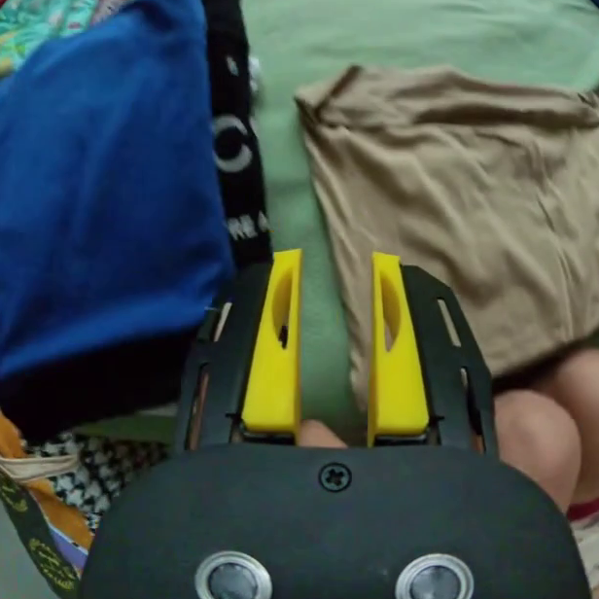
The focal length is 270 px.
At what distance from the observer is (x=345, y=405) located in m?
0.259

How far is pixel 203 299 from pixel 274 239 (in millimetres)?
93

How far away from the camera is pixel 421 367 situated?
7.5cm

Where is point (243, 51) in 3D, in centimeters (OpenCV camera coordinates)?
(-5.6, -20.1, 16.6)

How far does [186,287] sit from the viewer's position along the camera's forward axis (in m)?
0.182

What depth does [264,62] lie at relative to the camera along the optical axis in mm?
248

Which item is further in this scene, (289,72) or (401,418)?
(289,72)

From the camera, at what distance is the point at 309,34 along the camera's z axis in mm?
247

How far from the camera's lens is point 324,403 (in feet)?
0.842

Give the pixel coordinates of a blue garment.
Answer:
(88, 186)

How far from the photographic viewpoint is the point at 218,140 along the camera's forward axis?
0.174 m

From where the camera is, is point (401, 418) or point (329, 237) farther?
point (329, 237)

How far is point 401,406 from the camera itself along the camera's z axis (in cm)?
6.7

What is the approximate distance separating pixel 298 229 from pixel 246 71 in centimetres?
14.6

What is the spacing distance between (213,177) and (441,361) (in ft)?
0.583

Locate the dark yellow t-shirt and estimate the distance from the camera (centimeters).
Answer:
[477, 205], 22.5 centimeters

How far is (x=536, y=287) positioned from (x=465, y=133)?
0.188 meters

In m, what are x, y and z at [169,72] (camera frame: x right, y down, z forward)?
(-0.099, -0.153, 0.140)

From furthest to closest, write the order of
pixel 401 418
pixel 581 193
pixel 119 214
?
pixel 581 193, pixel 119 214, pixel 401 418
